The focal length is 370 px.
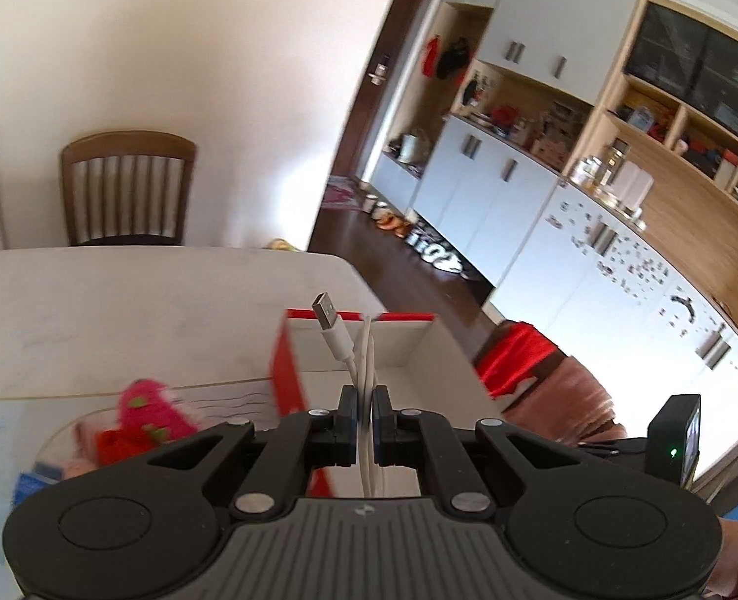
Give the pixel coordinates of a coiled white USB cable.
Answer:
(348,352)

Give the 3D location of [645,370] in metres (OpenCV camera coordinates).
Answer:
(1.341, 0.334, 1.388)

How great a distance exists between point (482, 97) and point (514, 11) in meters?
0.738

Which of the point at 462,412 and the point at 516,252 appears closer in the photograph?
the point at 462,412

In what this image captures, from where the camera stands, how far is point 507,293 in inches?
82.97

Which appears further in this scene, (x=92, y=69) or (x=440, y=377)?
(x=92, y=69)

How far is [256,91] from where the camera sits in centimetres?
102.6

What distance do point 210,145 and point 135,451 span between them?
1121 millimetres

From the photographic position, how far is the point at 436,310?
2115 millimetres

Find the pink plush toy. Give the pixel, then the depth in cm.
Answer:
(146, 410), 25.7 cm

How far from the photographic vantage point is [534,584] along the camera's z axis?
0.037 m

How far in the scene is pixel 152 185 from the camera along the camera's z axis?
0.985 m

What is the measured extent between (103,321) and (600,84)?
2.234m

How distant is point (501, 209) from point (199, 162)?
5.585ft

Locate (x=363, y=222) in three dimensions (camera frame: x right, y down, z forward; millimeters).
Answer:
(-38, -583, 2729)

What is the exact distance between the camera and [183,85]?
0.890 metres

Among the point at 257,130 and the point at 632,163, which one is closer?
the point at 257,130

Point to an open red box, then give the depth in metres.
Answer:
[287, 371], 0.369 metres

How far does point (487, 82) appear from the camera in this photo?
2.236m

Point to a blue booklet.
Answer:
[27, 484]

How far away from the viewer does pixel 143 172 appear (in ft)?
3.100
